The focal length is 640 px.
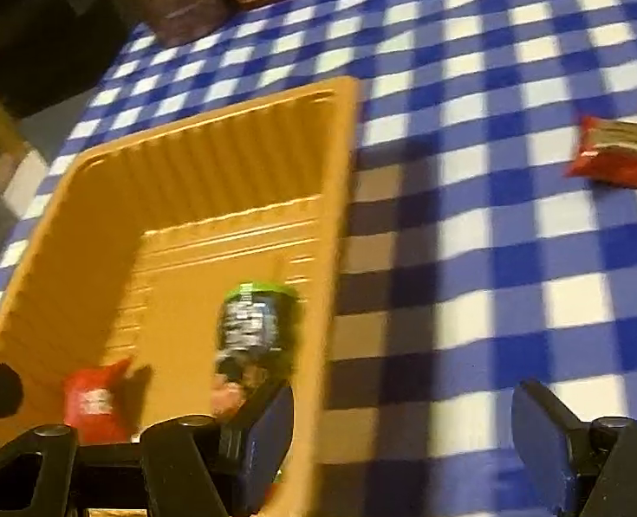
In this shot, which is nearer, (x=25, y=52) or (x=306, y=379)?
(x=306, y=379)

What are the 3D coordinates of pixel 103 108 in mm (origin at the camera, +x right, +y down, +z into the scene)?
(-230, -155, 647)

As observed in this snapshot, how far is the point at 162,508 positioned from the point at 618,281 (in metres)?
0.26

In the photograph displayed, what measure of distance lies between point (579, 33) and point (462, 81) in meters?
0.09

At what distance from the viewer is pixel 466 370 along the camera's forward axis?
0.932 feet

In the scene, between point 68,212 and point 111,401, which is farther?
point 68,212

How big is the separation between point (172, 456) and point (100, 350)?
32.9 cm

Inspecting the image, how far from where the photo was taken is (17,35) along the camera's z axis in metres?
0.91

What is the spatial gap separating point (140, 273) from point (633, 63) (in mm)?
356

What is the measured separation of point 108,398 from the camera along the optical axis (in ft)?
1.09

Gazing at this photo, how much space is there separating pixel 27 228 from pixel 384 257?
35.3 cm

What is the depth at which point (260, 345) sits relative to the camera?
32.0 centimetres

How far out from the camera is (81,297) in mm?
397

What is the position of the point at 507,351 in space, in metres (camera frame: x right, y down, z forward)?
(0.084, 0.042, 0.281)

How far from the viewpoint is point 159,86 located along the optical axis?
624mm

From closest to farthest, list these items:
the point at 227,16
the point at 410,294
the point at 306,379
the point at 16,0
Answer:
the point at 306,379, the point at 410,294, the point at 227,16, the point at 16,0

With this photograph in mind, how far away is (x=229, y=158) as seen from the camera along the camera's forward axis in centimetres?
41.1

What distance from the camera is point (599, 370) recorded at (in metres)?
0.25

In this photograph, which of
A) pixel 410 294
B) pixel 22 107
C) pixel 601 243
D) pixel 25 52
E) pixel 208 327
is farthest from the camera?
pixel 22 107

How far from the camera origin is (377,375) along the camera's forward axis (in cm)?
30.5

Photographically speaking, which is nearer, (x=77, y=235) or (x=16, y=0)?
(x=77, y=235)

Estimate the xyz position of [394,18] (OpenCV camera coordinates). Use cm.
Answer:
(6.3, -20.8, 53.4)

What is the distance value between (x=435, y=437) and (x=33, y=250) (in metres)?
0.27
